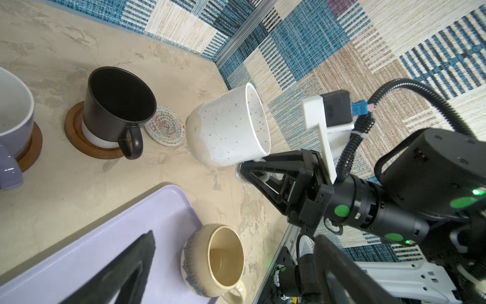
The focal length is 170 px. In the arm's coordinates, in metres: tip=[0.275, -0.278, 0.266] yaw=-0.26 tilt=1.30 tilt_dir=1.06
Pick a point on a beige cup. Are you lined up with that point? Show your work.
Beige cup: at (200, 262)
Where the gripper would land if lowered vertically: (103, 285)
Gap right in the picture ≈ 0.097 m
Gap up in the picture ≈ 0.026 m
Picture right, in the arm's axes = (cos(yaw), sin(yaw)) = (cos(-0.26), sin(-0.26)) = (0.966, -0.257)
Picture up, in the arm's axes = (-sin(yaw), cos(yaw)) = (0.257, 0.966)
Move = gap right · picture right + gap up · picture up = 0.097 · (0.966, -0.257) + 0.026 · (0.257, 0.966) = (0.100, 0.000) m
Target = tip + move = (0.275, -0.278) + (0.100, 0.000) = (0.375, -0.278) m
Length of the move = √(0.100² + 0.000²) = 0.100 m
Lined up (within 0.02 m)? 0.100 ≥ 0.02, so no
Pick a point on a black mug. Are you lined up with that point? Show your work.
Black mug: at (120, 103)
Where the gripper would land if lowered vertically: (103, 285)
Gap right in the picture ≈ -0.093 m (as if seen from straight overhead; perspective puts the point's pixel right of the landing spot)
Gap up in the picture ≈ 0.234 m
Picture right, in the arm's axes = (cos(yaw), sin(yaw)) = (cos(-0.26), sin(-0.26)) = (0.966, -0.257)
Picture up, in the arm's axes = (-sin(yaw), cos(yaw)) = (0.257, 0.966)
Move = gap right · picture right + gap up · picture up = -0.093 · (0.966, -0.257) + 0.234 · (0.257, 0.966) = (-0.030, 0.250) m
Target = tip + move = (0.275, -0.278) + (-0.030, 0.250) = (0.245, -0.028) m
Length of the move = √((-0.030)² + 0.250²) = 0.252 m
Lined up (within 0.02 m)? 0.252 ≥ 0.02, so no
